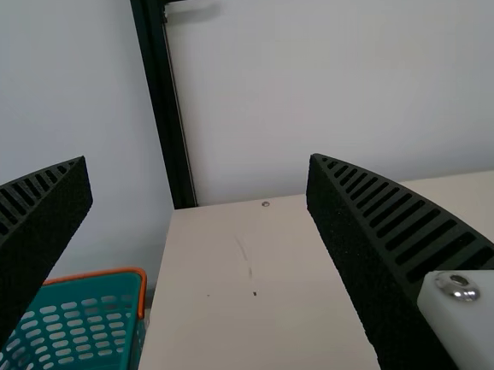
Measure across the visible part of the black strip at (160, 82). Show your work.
Physical span ≈ 4.1 cm
Edge pixels: (148, 85), (173, 80)
Apparent span = sqrt((173 - 148)^2 + (85 - 80)^2) = 25 px
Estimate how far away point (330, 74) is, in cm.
57.5
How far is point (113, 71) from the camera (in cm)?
56.5
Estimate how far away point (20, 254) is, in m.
0.088
